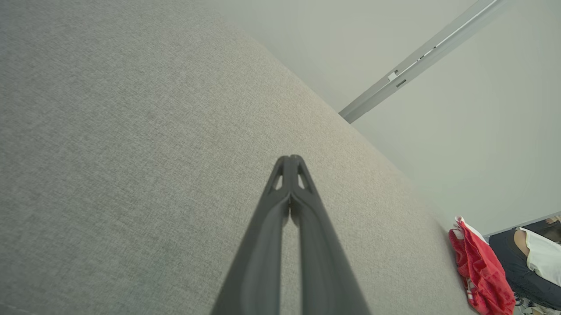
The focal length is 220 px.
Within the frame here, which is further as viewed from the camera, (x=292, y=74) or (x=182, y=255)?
(x=292, y=74)

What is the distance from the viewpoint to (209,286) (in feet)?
0.524

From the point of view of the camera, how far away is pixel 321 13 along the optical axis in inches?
24.78

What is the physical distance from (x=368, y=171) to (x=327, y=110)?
0.512 ft

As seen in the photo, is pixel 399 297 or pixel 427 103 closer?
pixel 399 297

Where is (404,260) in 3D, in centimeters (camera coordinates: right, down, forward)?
(19.2, 17.5, 32.5)

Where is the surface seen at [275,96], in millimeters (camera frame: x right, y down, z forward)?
(-9, -85, 341)

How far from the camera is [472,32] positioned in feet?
1.904

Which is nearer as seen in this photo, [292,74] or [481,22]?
[292,74]

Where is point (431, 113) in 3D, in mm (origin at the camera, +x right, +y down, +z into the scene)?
(542, -127, 759)

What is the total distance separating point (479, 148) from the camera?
796 millimetres

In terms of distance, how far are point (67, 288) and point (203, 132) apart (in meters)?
0.150

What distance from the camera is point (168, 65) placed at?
237 millimetres

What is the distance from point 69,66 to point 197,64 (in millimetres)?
127

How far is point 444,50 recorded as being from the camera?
62.8 centimetres

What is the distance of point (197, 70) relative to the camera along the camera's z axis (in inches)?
10.26

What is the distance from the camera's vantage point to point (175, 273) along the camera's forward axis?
0.151 m

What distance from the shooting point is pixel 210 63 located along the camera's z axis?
284 millimetres

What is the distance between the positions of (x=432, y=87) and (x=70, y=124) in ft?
2.913

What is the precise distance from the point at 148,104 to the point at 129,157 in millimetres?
58

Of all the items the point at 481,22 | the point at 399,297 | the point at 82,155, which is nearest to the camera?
the point at 82,155

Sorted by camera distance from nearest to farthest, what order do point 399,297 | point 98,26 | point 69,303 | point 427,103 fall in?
point 69,303, point 98,26, point 399,297, point 427,103

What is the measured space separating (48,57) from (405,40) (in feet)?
2.553
